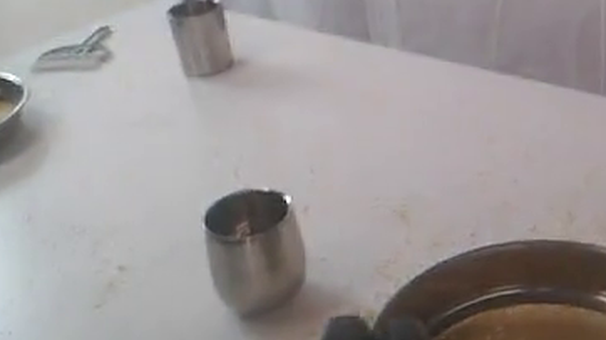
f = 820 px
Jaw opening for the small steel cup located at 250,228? 0.066 m
